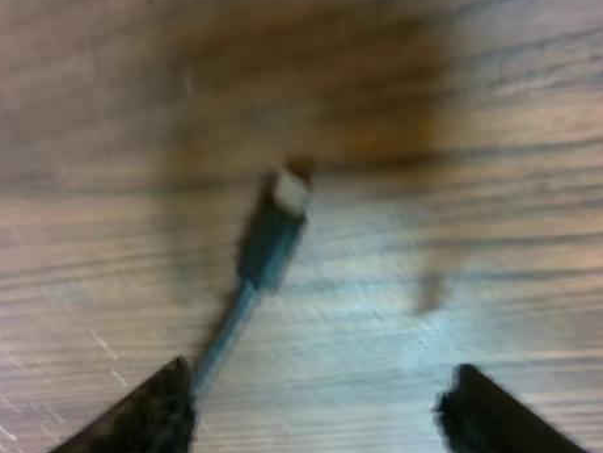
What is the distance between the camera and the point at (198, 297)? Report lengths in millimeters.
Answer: About 117 mm
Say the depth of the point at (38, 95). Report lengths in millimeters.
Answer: About 98 mm
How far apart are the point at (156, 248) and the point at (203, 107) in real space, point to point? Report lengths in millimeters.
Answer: About 40 mm
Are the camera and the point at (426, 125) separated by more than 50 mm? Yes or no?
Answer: Yes
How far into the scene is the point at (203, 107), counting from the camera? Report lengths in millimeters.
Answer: About 95 mm
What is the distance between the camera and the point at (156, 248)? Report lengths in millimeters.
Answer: About 112 mm
